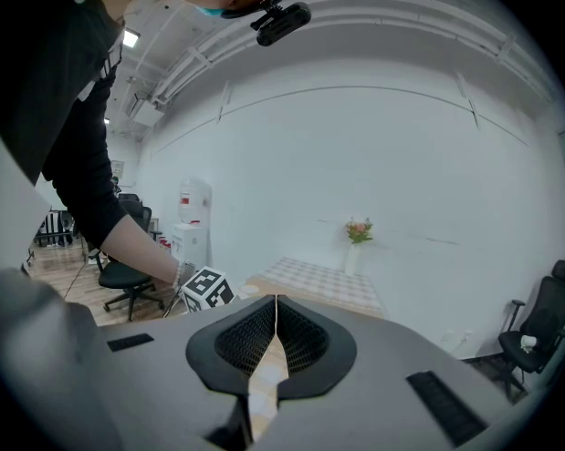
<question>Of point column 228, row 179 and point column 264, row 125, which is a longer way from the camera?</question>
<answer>point column 228, row 179</answer>
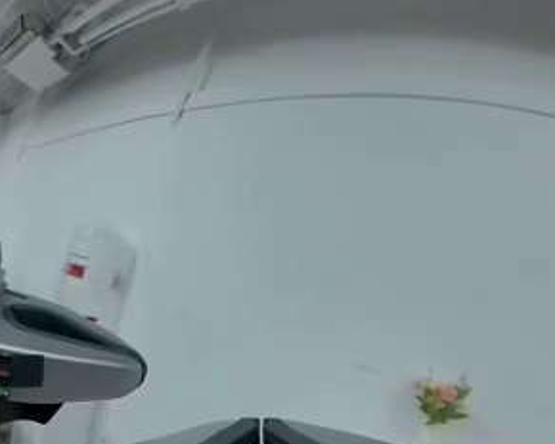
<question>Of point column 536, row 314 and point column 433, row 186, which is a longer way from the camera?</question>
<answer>point column 433, row 186</answer>
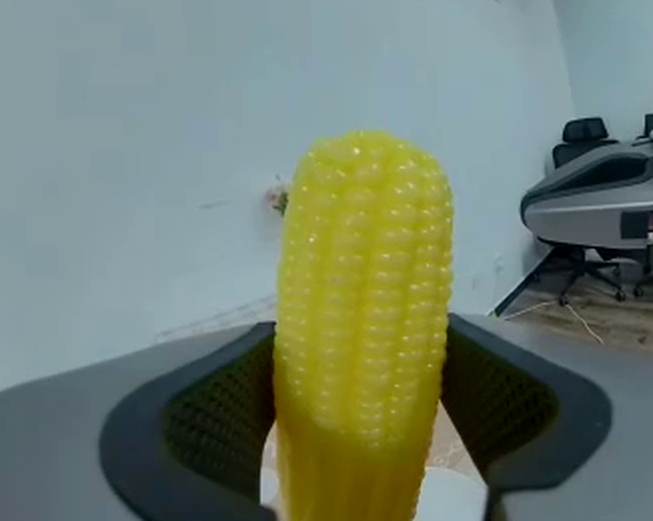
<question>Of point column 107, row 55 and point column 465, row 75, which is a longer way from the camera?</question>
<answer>point column 465, row 75</answer>
